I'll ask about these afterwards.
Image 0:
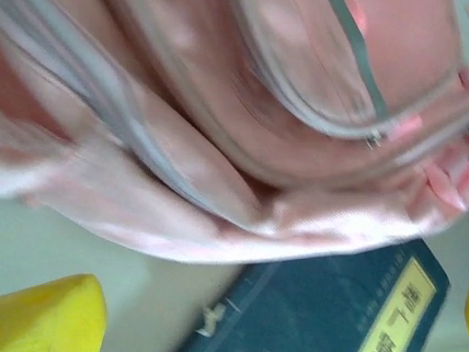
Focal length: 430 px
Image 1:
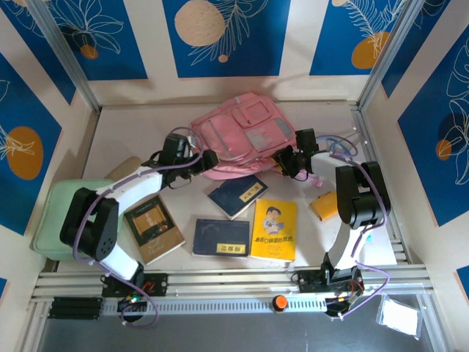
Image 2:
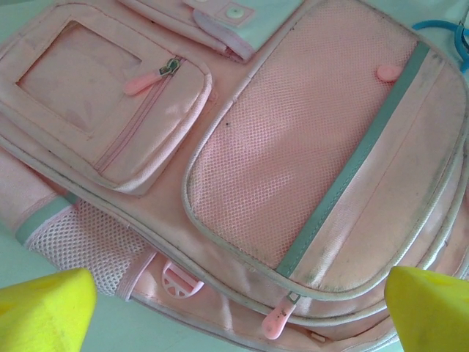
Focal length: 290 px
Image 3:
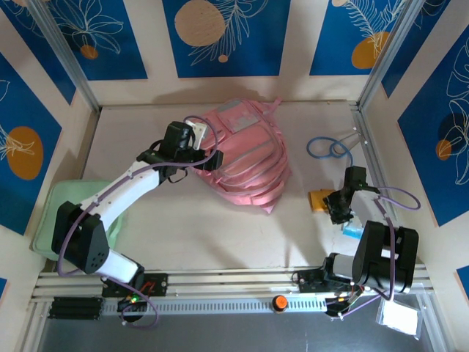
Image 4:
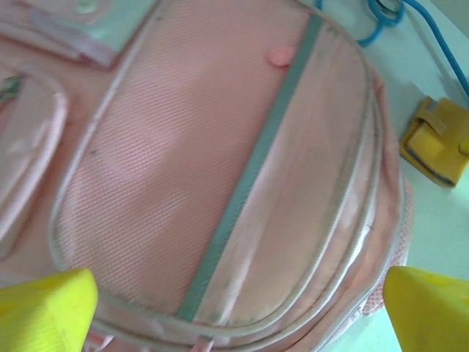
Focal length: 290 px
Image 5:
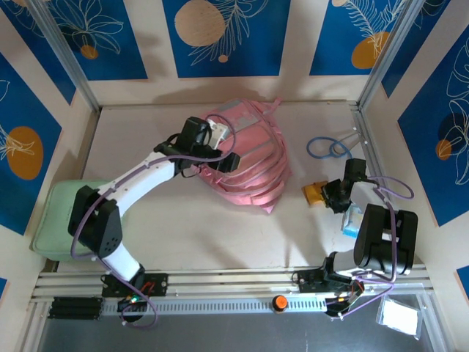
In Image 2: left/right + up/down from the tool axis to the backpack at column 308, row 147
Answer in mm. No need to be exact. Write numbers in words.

Forty-seven millimetres to the right, one millimetre up

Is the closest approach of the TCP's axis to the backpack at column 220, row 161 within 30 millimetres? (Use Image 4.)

Yes

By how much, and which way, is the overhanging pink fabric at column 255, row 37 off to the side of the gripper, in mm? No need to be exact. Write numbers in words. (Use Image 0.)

Nine millimetres to the left

